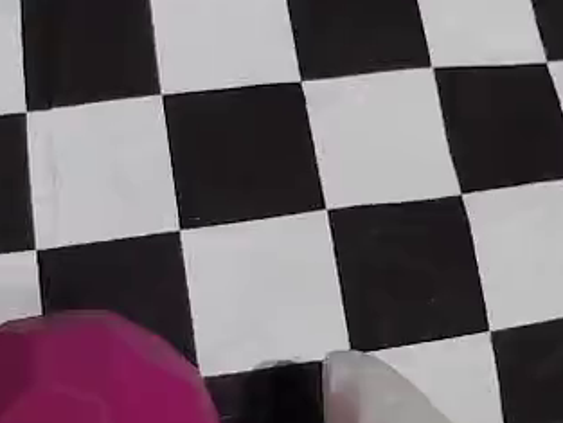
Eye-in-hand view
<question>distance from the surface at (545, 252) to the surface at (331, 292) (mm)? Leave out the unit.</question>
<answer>32</answer>
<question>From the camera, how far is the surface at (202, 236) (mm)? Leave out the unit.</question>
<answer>132</answer>
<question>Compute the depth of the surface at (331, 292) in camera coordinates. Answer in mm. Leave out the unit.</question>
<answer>132</answer>
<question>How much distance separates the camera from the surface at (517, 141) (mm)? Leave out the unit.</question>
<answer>141</answer>
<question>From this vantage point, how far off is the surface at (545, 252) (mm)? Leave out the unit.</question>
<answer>136</answer>
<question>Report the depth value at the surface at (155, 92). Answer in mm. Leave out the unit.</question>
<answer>137</answer>
